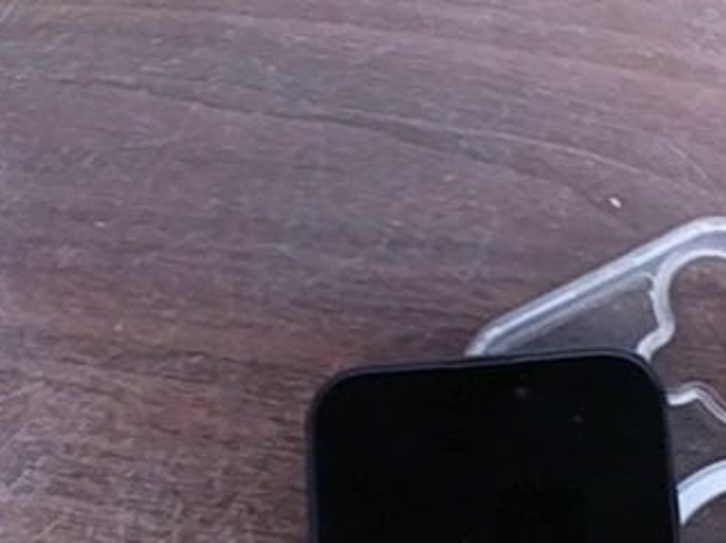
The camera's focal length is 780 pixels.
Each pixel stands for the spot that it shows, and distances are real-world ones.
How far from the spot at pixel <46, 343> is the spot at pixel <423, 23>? 5.0 in.
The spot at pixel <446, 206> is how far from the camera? 7.1 in.
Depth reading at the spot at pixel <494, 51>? 7.8 in.
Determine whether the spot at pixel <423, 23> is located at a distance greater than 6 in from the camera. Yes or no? Yes.
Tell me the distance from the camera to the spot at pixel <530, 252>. 6.9 in.
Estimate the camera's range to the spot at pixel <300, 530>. 6.1 in.
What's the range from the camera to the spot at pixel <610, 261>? 6.8 in.
